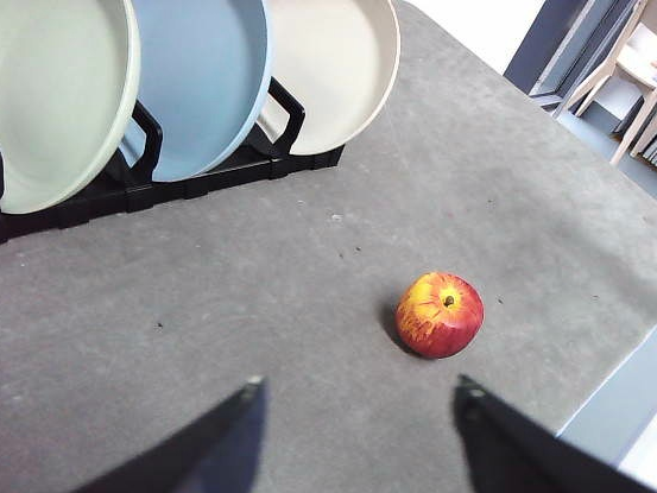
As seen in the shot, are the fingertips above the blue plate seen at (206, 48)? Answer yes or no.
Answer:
No
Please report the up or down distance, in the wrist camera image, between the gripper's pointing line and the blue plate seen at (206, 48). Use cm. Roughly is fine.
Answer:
10 centimeters up
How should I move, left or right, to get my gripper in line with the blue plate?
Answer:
Left
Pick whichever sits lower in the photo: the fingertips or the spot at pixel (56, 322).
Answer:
The fingertips
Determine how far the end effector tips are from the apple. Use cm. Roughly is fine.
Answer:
32 centimeters
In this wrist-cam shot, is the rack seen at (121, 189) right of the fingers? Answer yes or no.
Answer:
No
